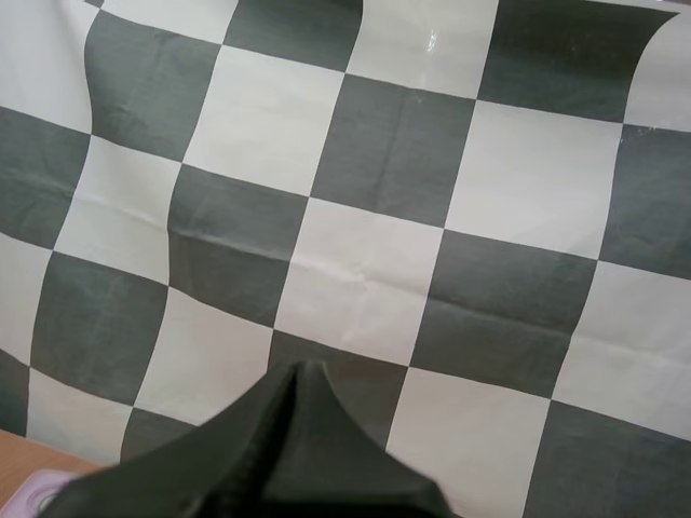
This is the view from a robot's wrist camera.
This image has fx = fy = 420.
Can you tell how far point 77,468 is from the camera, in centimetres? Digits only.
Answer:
49.6
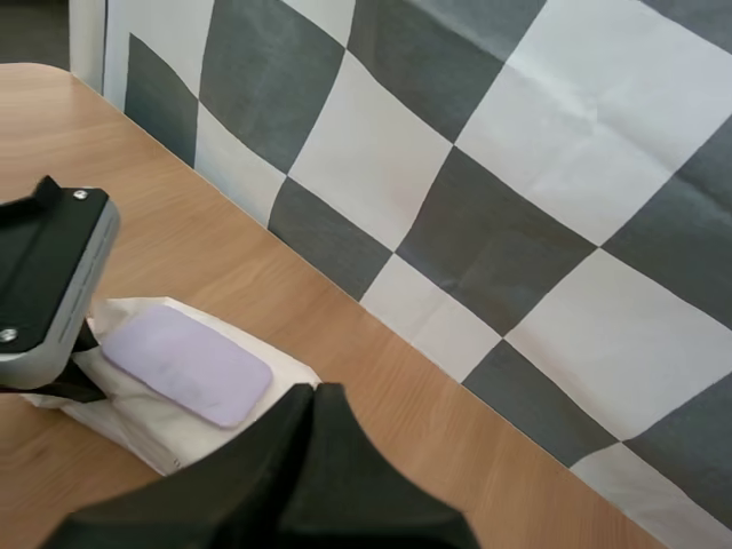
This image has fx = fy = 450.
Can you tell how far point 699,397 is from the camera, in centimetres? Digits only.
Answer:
40.2
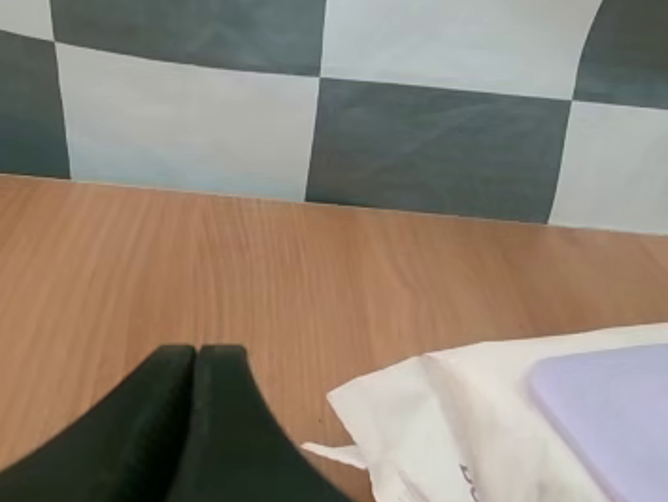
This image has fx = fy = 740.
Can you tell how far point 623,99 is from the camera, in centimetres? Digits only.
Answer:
44.9
